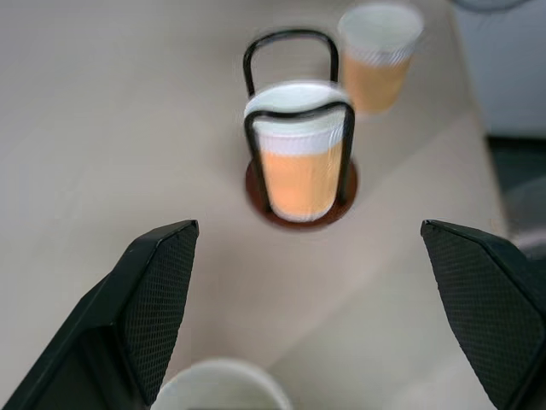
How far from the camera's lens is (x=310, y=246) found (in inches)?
11.15

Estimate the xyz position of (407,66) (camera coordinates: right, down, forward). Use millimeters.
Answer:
(125, -131, 311)

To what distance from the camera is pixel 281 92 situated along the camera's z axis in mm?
211

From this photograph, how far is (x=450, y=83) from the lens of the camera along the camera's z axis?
361 mm

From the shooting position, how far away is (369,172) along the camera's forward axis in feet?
1.033

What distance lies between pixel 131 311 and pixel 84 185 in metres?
0.332

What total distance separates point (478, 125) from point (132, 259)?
360 mm

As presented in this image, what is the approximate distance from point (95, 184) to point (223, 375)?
263mm

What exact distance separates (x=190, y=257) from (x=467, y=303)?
7.4cm

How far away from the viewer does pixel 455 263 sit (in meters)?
0.086

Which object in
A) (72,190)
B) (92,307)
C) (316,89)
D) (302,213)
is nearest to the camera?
(92,307)

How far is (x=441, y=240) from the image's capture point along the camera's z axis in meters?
0.094

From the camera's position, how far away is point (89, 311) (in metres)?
0.061

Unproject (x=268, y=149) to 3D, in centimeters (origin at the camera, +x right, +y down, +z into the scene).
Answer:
(-0.3, -3.8, 22.4)

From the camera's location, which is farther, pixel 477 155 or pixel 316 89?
pixel 477 155

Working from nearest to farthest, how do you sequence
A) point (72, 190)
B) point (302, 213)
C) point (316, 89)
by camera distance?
1. point (316, 89)
2. point (302, 213)
3. point (72, 190)

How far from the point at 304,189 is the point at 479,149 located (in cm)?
19.0

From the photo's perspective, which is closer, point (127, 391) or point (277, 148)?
point (127, 391)

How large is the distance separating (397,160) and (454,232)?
246mm

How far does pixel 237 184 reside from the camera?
32.3cm

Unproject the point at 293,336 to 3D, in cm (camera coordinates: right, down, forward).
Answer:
(1.5, 9.6, 24.9)

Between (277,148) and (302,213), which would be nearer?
(277,148)

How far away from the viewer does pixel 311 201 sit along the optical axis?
0.258 m
